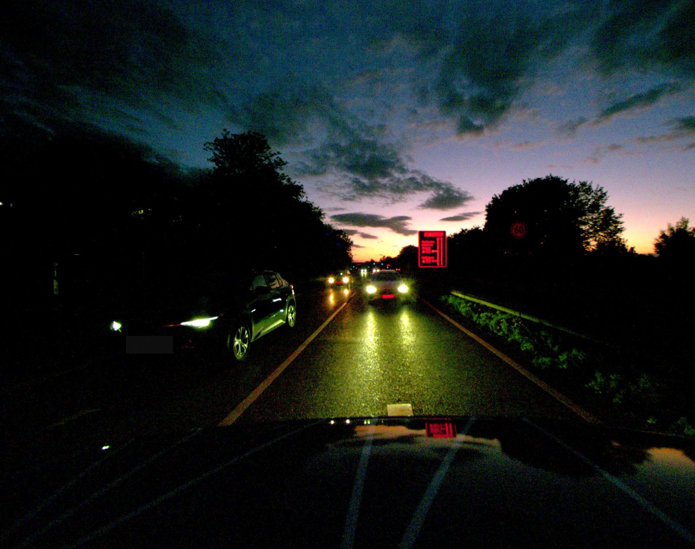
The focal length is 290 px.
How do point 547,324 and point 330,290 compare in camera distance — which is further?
point 330,290

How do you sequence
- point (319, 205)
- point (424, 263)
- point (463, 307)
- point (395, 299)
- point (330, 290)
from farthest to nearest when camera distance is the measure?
point (319, 205) > point (424, 263) > point (330, 290) > point (395, 299) > point (463, 307)

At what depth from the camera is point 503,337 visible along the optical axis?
18.2 ft

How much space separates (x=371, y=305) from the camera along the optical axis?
43.5ft

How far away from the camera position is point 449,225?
25.0 m

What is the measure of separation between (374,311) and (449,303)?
2797 mm

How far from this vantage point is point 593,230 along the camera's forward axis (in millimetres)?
24828

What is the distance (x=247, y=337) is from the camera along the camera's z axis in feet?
18.3

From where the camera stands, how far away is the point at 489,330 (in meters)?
6.59

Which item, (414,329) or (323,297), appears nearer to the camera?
(414,329)

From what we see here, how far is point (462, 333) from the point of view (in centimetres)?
702

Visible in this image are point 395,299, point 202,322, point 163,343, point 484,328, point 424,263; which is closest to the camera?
point 163,343

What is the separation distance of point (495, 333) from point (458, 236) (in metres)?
57.2

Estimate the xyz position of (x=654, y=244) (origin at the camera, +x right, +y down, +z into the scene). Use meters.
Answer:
(31.35, -3.03, 26.72)

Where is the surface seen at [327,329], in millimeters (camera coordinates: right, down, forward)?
(-521, 1530, 8287)

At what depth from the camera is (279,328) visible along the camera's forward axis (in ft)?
23.5

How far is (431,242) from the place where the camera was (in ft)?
83.7

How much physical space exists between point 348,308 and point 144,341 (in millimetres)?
8559

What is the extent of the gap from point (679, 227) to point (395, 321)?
35528mm

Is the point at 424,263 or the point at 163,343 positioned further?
the point at 424,263

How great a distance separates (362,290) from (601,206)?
24.9 meters

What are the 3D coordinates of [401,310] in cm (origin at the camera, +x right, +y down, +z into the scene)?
(217, 140, 1123)

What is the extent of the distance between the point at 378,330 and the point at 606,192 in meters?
32.3
